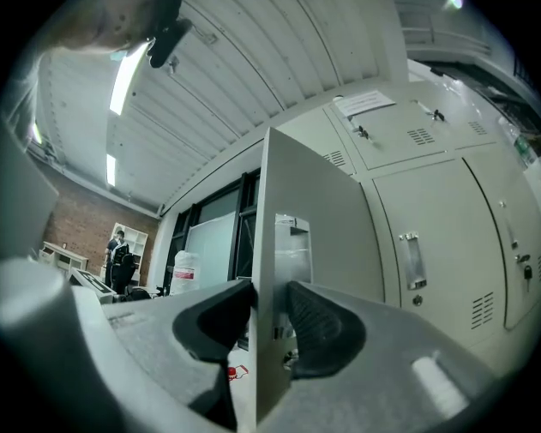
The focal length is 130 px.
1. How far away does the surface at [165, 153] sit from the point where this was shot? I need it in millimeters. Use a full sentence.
From where the picture was taken, the surface at [165, 153] is about 1809 mm away.
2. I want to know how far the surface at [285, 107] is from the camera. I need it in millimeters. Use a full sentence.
In this image, the depth of the surface at [285, 107] is roughly 1313 mm.
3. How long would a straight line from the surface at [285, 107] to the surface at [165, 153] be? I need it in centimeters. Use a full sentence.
The segment joining the surface at [285, 107] and the surface at [165, 153] has a length of 214.0 cm.
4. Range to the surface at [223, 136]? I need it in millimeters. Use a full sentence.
The distance from the camera to the surface at [223, 136] is 1684 mm.
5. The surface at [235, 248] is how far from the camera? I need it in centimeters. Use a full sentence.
The camera is separated from the surface at [235, 248] by 144.4 cm.
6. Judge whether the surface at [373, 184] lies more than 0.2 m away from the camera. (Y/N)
Y
